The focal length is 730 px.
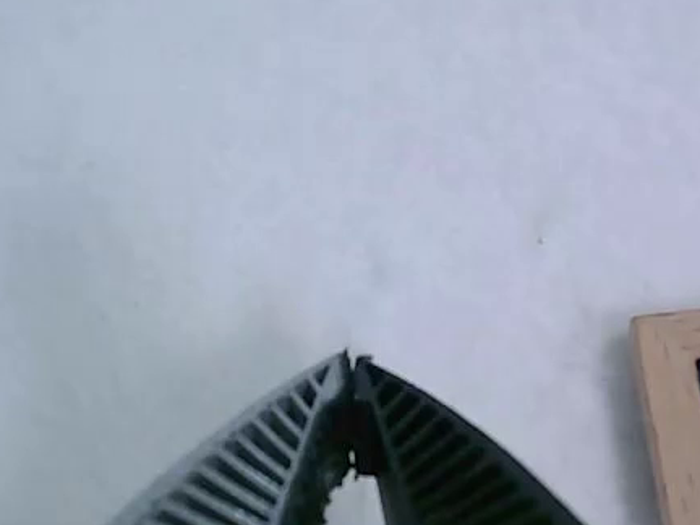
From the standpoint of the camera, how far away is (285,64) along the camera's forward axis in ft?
0.62

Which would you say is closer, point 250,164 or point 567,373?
point 567,373

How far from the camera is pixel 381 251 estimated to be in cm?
16.8

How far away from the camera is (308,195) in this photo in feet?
0.58

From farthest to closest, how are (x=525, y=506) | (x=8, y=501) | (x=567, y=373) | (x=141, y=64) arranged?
(x=141, y=64), (x=8, y=501), (x=567, y=373), (x=525, y=506)

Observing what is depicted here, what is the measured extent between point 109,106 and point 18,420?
0.271 feet

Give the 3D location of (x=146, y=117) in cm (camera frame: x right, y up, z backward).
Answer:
(-5.3, 3.8, -19.5)

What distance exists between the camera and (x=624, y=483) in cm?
14.1

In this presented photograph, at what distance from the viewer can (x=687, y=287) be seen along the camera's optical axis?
0.15 m

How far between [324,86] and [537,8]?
5.5 centimetres

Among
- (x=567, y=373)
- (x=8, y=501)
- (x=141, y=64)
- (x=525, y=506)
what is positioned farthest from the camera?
(x=141, y=64)

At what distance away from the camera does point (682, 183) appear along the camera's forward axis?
15.4cm

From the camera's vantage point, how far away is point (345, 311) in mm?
165

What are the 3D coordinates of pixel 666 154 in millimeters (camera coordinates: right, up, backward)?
(69, 24, -157)

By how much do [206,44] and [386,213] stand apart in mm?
71

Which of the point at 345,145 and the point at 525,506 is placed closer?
the point at 525,506

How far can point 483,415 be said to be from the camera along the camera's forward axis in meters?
0.15

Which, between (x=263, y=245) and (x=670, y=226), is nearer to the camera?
(x=670, y=226)

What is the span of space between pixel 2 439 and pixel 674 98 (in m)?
0.17

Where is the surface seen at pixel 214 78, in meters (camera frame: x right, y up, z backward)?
(-0.035, 0.048, -0.193)

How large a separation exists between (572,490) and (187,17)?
154 millimetres

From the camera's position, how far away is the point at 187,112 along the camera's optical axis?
0.632ft

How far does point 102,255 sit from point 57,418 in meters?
0.04
